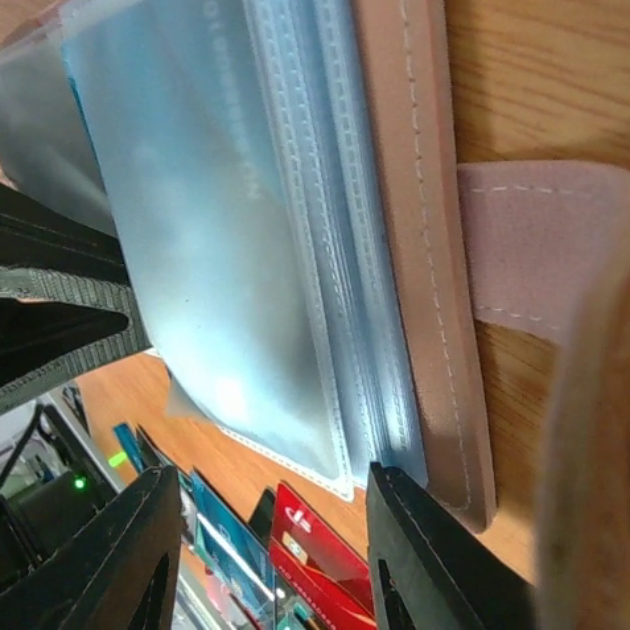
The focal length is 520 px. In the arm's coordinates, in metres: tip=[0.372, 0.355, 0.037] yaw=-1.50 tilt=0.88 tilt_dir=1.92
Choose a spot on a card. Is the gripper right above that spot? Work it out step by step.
Card: at (313, 558)
Spot straight below the gripper: (309, 465)
Error right in the picture ≈ -0.010 m
Error up in the picture ≈ -0.072 m
Picture right, in the arm's axes = (cos(yaw), sin(yaw)) = (cos(-1.50), sin(-1.50)) = (0.071, -0.997)
Picture up, in the arm's axes = (-sin(yaw), cos(yaw)) = (0.997, 0.071)
Move = error right × picture right + error up × picture up = -0.010 × (0.071, -0.997) + (-0.072) × (0.997, 0.071) = (-0.072, 0.005) m
New position = tip + move = (0.372, 0.355) + (-0.072, 0.005) = (0.300, 0.360) m
Length of the move = √((-0.072)² + 0.005²) = 0.072 m
Lined up (within 0.02 m)? 0.072 ≥ 0.02, so no
